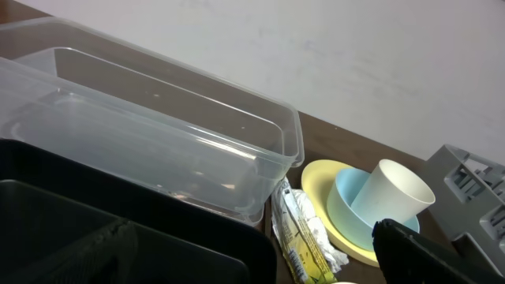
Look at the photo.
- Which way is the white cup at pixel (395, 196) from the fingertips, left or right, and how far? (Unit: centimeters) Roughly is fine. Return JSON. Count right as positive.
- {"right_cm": 17}
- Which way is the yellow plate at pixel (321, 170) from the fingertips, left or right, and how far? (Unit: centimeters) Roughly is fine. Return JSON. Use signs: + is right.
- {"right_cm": 11}
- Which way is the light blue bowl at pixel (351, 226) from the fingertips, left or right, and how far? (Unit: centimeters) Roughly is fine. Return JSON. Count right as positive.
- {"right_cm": 12}
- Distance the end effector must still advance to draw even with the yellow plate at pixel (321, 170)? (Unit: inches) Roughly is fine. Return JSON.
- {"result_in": 11}
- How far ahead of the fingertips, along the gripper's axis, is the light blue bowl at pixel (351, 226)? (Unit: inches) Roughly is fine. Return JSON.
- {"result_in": 6}
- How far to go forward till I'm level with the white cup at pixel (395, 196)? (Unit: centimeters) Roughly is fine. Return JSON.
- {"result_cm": 17}
